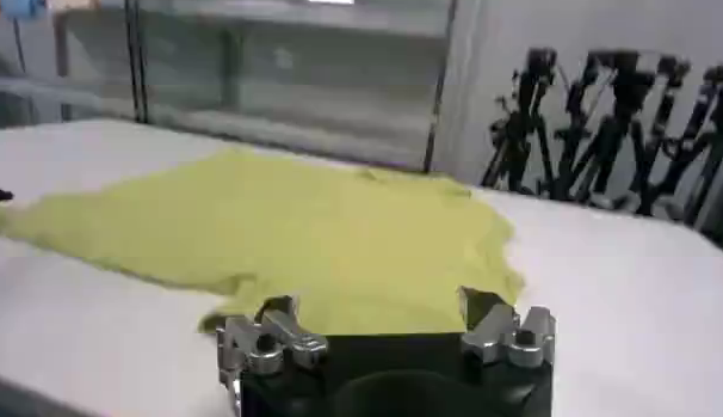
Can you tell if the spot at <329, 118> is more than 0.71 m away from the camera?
yes
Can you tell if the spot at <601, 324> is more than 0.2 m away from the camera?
yes
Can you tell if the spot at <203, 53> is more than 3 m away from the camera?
no
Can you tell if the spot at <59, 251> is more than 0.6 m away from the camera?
no
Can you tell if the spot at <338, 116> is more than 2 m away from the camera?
no
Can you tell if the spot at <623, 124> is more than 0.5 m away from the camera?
yes
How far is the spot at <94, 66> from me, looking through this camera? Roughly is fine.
approximately 1.8 m
